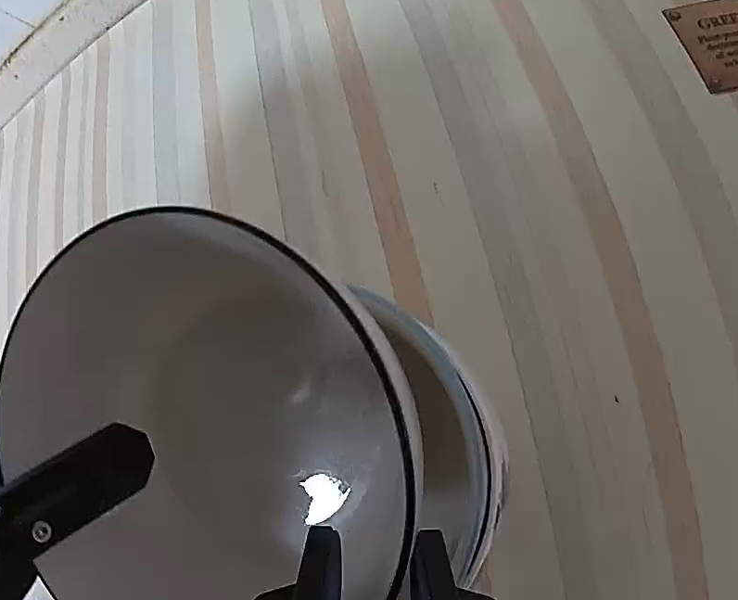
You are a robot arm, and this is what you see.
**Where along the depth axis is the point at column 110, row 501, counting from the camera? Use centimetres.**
Somewhere near 12.7 cm.

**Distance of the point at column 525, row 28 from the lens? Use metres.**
Roughly 0.225 m.

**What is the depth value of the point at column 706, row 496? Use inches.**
The camera is 6.4 in from the point at column 706, row 496.

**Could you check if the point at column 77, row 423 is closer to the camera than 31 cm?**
yes

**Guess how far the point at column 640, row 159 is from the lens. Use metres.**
Estimated at 0.194 m.

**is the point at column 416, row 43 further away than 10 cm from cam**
yes

